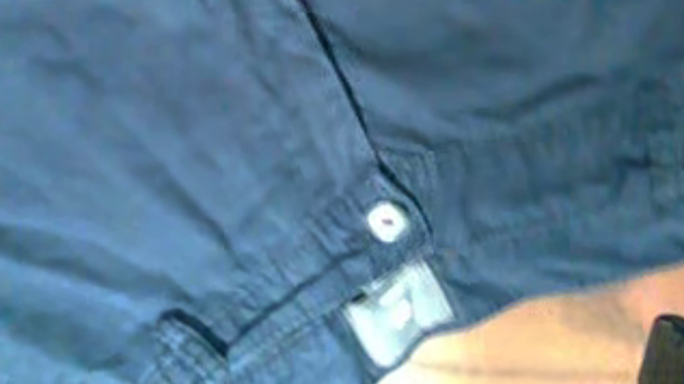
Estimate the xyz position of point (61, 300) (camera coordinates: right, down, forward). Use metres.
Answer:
(-0.119, 0.046, 0.294)

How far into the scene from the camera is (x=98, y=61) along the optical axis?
269mm

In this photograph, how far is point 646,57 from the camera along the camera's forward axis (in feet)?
0.941

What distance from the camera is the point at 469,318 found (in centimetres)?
31.3

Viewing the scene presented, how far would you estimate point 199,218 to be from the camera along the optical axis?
290mm

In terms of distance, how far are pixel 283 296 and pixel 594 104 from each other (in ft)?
0.497

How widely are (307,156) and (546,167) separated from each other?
10.0 centimetres

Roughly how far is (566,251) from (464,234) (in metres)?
0.044

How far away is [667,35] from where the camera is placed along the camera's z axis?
0.283 metres

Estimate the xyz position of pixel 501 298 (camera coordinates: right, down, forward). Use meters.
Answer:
(0.068, 0.045, 0.311)

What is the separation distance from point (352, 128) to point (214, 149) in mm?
57

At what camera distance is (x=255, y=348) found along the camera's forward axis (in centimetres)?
30.7

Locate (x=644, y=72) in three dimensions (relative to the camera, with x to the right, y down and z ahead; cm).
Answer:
(12.2, -4.9, 28.9)

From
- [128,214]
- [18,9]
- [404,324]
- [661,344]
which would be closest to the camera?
[661,344]

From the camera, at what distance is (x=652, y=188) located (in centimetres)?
29.8

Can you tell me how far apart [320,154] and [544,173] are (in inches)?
3.69

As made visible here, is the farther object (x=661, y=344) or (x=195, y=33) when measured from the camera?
(x=195, y=33)

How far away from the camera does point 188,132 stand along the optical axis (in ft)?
0.920

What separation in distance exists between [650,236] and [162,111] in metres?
0.209

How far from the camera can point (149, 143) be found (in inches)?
11.03

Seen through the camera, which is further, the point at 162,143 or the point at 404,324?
the point at 404,324

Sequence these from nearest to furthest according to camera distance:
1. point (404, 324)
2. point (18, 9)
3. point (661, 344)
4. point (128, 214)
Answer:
point (661, 344) → point (18, 9) → point (128, 214) → point (404, 324)

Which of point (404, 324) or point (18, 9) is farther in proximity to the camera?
point (404, 324)
